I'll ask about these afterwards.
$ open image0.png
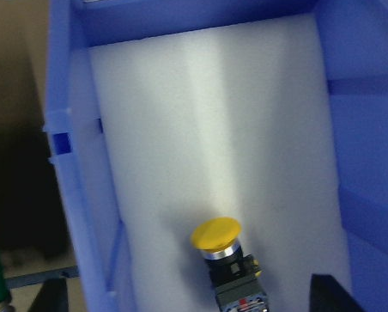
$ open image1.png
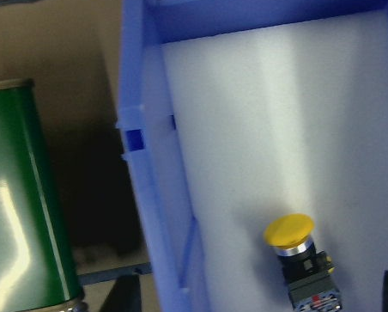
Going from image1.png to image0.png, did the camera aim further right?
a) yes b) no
a)
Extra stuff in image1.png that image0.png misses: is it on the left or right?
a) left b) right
a)
